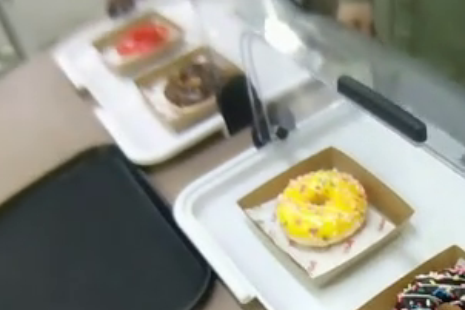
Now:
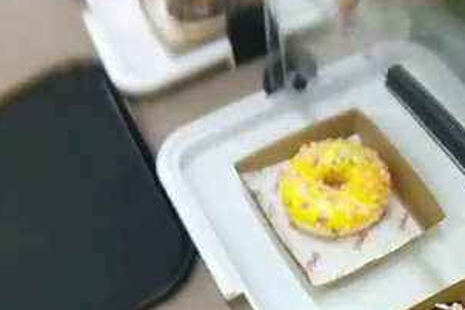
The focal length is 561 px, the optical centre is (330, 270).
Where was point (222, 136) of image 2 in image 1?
[226, 184]
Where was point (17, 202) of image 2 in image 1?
[57, 262]
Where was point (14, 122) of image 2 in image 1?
[48, 201]
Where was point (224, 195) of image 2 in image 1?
[232, 227]
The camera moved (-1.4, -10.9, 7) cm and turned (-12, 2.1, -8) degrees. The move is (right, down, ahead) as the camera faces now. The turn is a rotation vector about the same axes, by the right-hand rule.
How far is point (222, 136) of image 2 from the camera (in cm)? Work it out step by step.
In image 1: (226, 184)
Lens distortion: small
With the camera's turn undone = (226, 184) rotated by (12, -2.1, 8) degrees = (220, 41)
Parallax in y = 41 - 136 = -95 px
Pixels from centre = 41 - 270 = -229 px
Depth = (focal length · move down - pixels from centre · move ahead) / parallax = (561 · (-10.9) - (-229) · 7) / (-95) = (-6114.9 - (-1603)) / (-95) = -4511.9 / (-95) = 47.5 cm
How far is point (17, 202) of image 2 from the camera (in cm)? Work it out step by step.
In image 1: (57, 262)
Lens distortion: too large to triangulate
Estimated depth ≈ 49.3 cm
